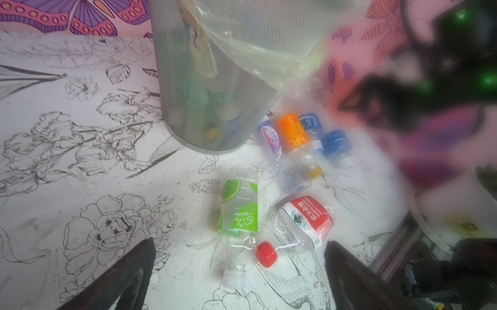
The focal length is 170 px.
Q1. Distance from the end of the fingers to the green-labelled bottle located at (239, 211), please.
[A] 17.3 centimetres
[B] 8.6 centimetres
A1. A

